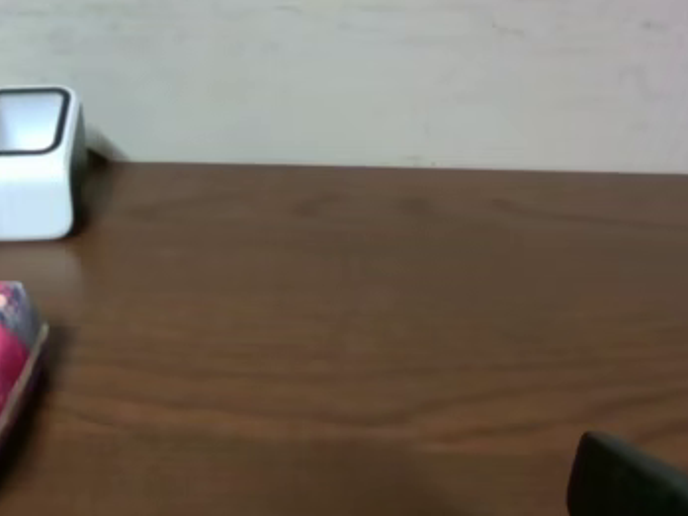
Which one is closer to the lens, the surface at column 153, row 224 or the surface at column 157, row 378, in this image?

surface at column 157, row 378

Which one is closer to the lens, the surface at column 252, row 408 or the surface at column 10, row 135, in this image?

surface at column 252, row 408

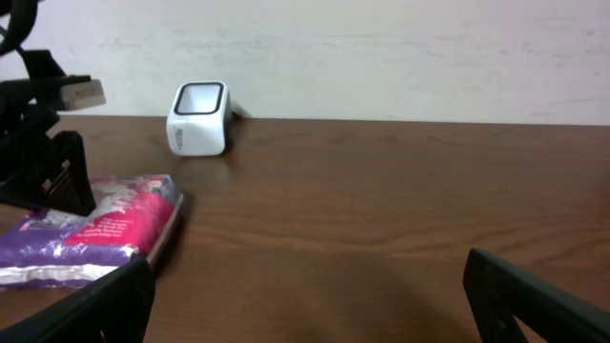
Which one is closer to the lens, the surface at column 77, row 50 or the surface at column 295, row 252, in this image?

surface at column 295, row 252

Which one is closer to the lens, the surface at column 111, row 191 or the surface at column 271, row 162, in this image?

surface at column 111, row 191

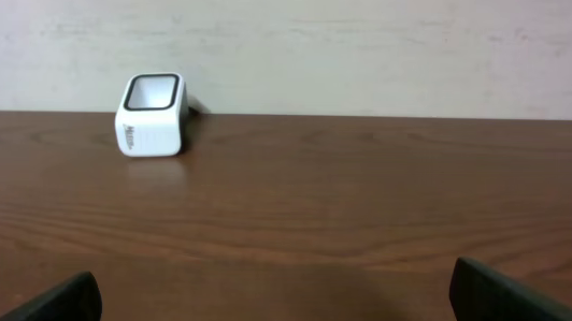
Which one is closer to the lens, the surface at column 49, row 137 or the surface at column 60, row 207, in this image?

surface at column 60, row 207

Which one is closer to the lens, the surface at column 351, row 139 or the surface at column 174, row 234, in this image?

surface at column 174, row 234

